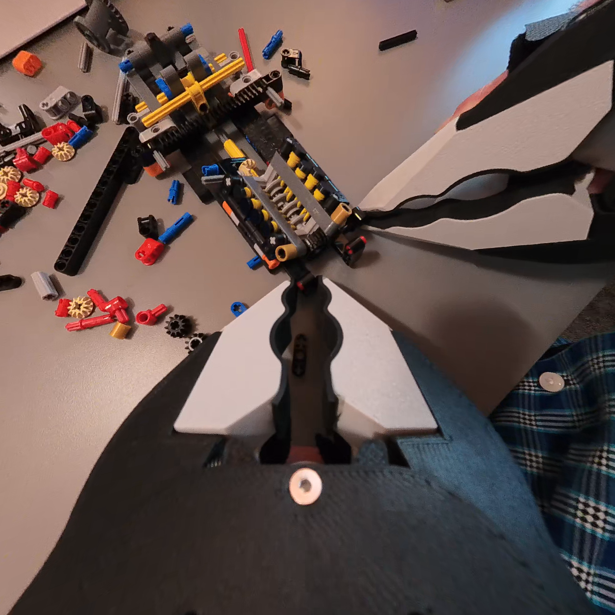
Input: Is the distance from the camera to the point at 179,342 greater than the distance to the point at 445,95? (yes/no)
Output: No.
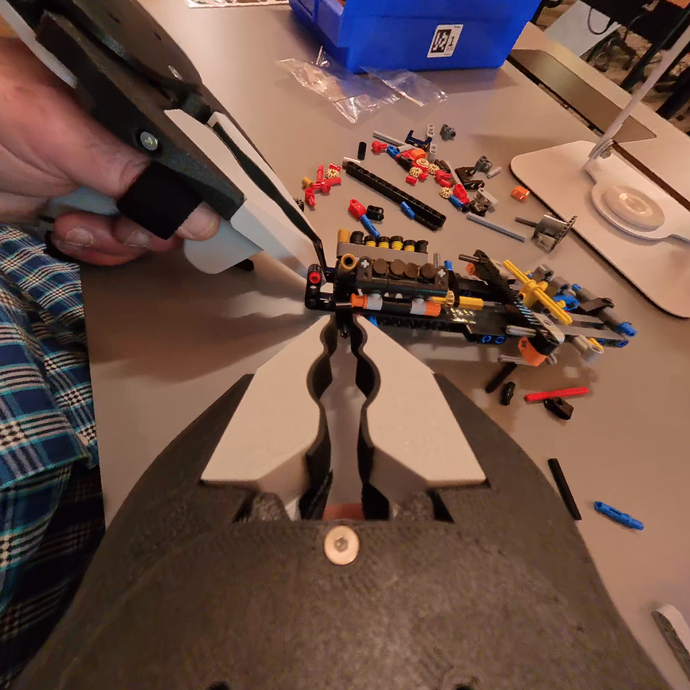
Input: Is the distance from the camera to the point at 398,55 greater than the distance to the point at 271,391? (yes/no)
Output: Yes.
